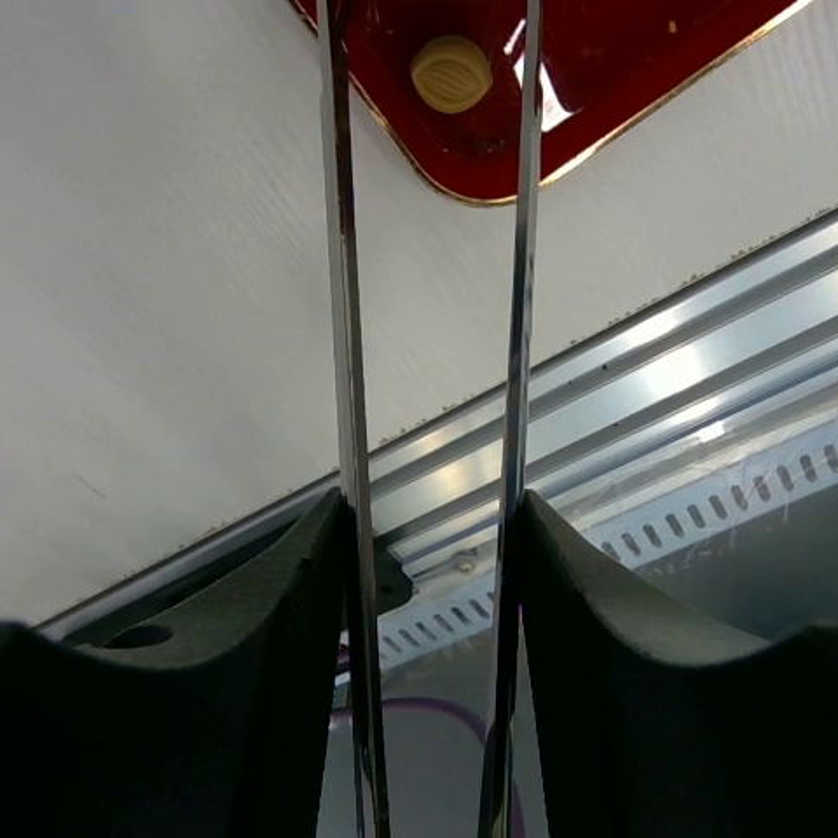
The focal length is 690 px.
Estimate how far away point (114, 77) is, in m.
0.219
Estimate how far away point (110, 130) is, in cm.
22.8
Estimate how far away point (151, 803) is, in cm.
5.0
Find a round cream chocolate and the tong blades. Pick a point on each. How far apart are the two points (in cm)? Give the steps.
Round cream chocolate: pixel (451, 74), depth ~ 20.5 cm
Tong blades: pixel (341, 262), depth ~ 25.6 cm
Gap in the image plane ~ 6.1 cm
Depth gap = 25.6 - 20.5 = 5.1 cm
Straight-line distance = sqrt(gap in the image plane**2 + depth gap**2) = sqrt(6.1**2 + 5.1**2) = 8.0 cm
